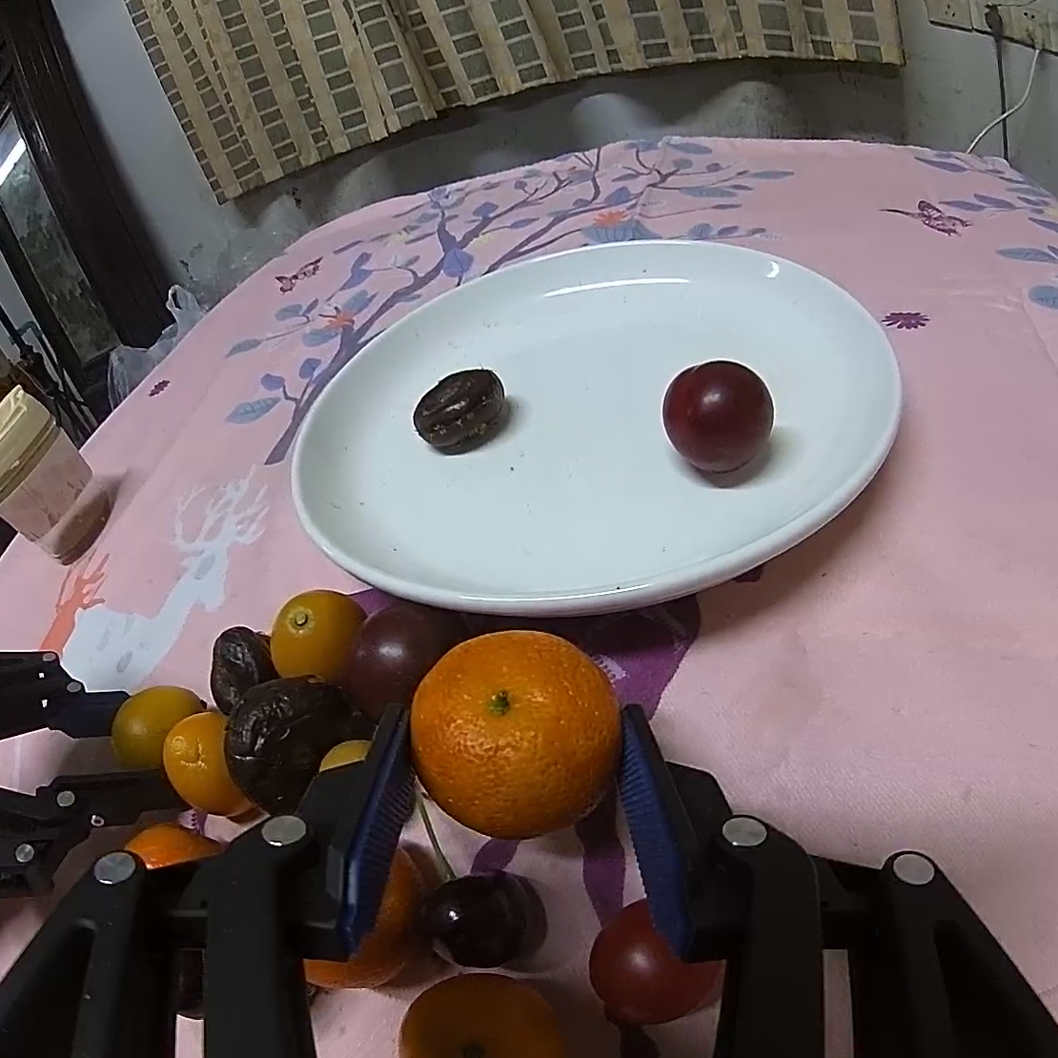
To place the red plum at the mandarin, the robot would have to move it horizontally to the left in the image.
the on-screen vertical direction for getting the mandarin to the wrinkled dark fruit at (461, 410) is up
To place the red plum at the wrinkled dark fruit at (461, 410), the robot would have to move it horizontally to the left in the image.
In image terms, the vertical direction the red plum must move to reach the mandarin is down.
